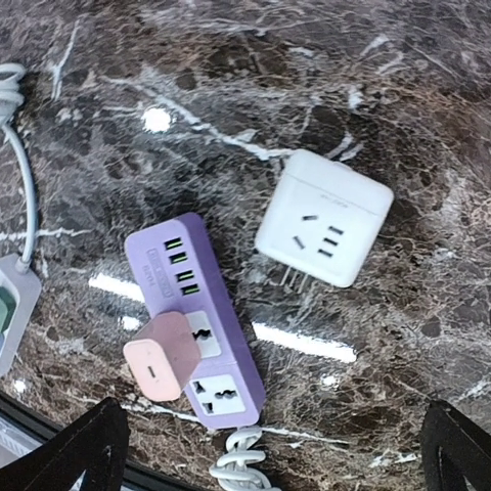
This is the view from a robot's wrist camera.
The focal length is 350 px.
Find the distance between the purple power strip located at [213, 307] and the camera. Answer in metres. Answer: Looks like 0.219 m.
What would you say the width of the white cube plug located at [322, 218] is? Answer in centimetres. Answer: About 5.6 cm.
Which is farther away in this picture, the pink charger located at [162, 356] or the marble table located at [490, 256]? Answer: The marble table, I'd say.
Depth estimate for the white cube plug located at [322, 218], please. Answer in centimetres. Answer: 17.1 cm, roughly.
